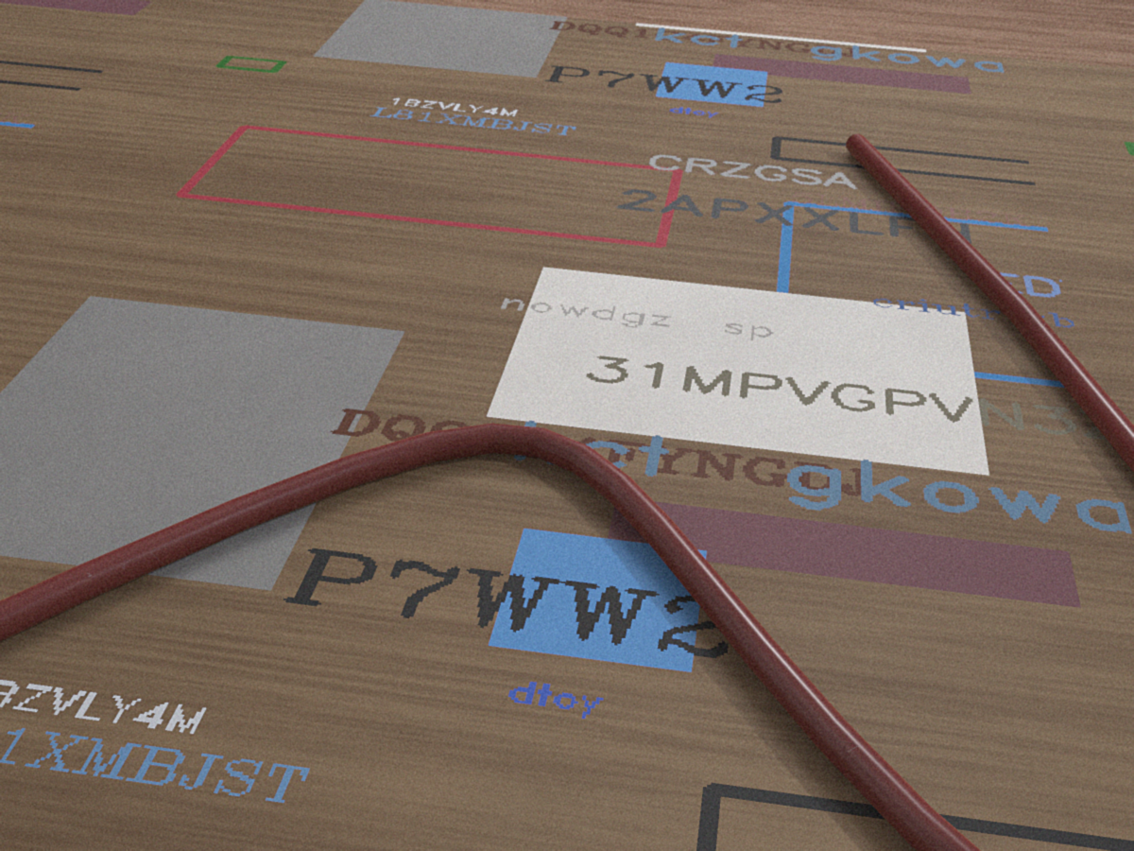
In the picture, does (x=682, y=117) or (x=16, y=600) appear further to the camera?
(x=682, y=117)

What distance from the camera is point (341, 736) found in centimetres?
27.5

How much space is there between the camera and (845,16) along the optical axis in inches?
135.25

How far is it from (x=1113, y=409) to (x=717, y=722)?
145 millimetres

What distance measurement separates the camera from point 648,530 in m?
0.324

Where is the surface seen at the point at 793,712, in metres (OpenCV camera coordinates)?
(0.039, 0.049, 0.281)

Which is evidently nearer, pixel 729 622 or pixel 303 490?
pixel 729 622

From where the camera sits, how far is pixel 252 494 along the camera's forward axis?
1.067ft

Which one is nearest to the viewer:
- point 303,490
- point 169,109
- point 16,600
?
point 16,600

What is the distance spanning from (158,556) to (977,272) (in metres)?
0.238

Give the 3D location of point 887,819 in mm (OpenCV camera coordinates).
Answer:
(51, 63, 261)

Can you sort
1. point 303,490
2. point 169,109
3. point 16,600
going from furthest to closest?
point 169,109, point 303,490, point 16,600

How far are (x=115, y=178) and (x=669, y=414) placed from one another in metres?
0.200

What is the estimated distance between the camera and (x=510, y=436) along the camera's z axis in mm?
351

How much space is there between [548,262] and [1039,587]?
17.3cm

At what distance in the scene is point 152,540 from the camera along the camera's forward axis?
31.0cm

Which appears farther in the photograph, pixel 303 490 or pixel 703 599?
pixel 303 490

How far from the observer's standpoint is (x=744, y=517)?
339mm

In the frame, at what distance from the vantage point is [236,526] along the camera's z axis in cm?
32.1

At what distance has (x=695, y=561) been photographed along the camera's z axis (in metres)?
0.313

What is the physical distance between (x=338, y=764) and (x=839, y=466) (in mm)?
140

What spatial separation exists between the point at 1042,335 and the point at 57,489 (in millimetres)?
237

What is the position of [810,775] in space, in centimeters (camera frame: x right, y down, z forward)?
(4.1, 5.8, 27.2)
